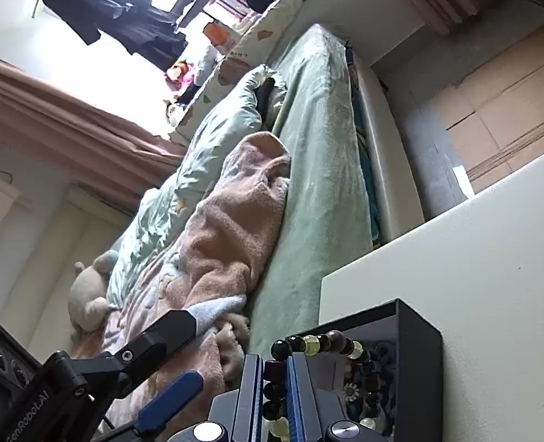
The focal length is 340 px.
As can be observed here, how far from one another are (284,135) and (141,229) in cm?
85.7

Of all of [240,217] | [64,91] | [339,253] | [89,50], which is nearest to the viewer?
[339,253]

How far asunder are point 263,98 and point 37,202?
2.015 meters

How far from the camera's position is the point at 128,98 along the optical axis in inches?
82.54

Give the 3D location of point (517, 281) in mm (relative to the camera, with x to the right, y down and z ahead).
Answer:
(159, 32, 177)

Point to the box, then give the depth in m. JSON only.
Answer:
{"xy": [422, 362], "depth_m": 0.173}

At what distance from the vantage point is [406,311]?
0.599 ft

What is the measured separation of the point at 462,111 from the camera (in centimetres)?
96.9

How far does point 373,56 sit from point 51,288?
7.546 feet

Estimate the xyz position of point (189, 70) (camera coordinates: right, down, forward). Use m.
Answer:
(-0.618, -1.180, 2.414)

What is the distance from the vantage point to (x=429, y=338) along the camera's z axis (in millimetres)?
189

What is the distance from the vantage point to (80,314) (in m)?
1.374

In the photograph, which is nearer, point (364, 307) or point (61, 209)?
point (364, 307)

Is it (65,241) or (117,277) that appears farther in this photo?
(65,241)

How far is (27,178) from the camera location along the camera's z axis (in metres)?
2.056

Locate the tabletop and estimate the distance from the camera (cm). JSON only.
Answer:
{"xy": [516, 240], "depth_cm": 19.3}

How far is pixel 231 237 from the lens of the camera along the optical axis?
508 mm

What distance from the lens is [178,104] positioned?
219.5 centimetres

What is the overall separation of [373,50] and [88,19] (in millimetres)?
1649
